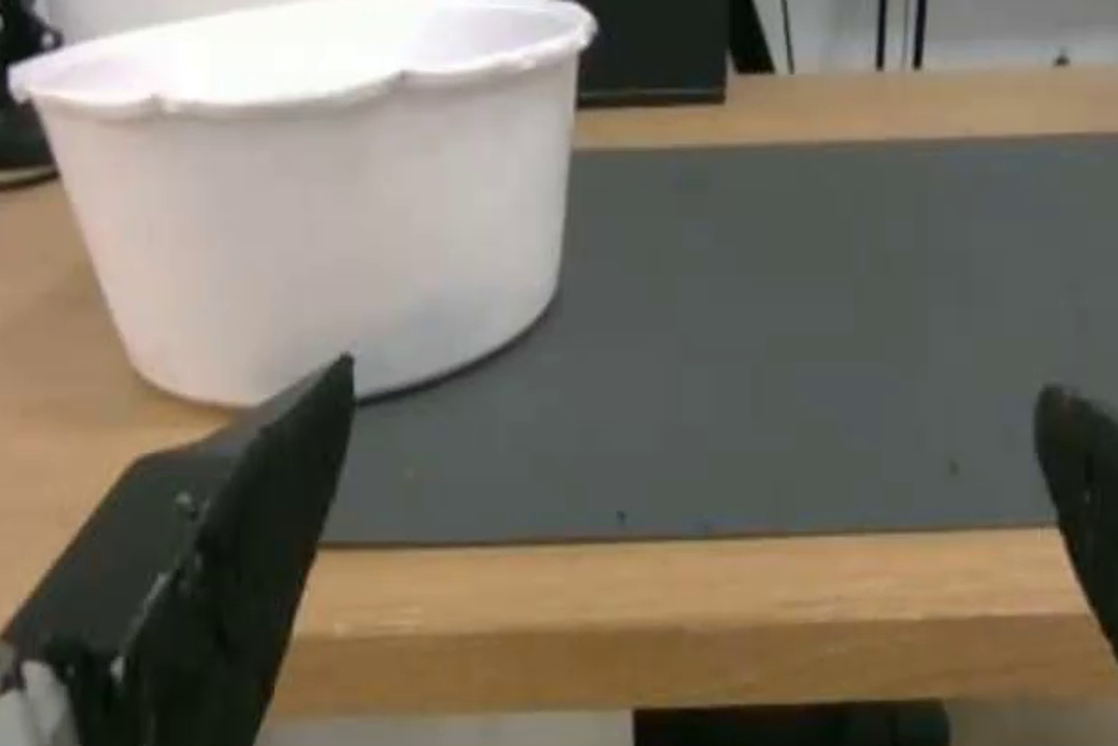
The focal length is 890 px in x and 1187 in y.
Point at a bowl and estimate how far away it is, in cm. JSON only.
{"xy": [304, 182], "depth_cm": 29.7}
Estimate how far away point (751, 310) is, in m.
0.40
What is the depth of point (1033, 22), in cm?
292.7
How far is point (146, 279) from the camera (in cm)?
32.3
